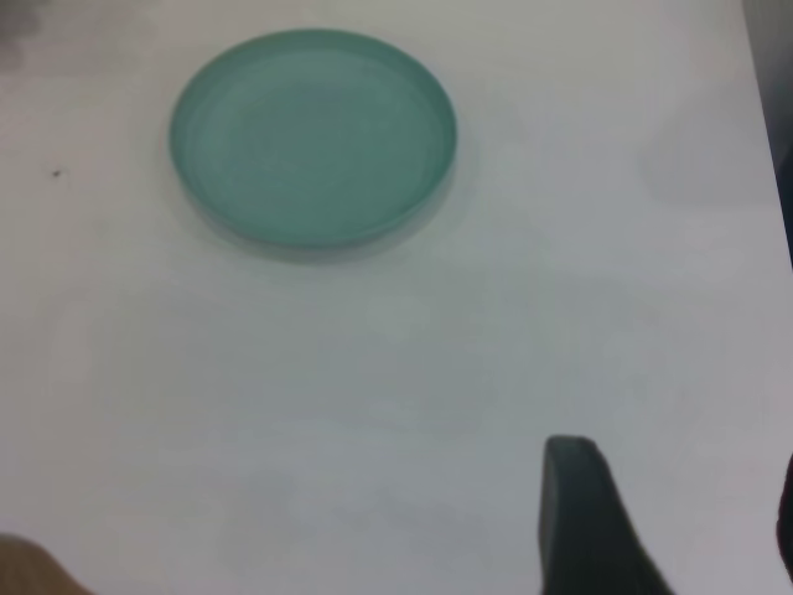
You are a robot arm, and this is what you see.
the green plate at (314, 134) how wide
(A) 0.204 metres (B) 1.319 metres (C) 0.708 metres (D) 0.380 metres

A

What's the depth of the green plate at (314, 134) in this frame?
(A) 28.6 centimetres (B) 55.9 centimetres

B

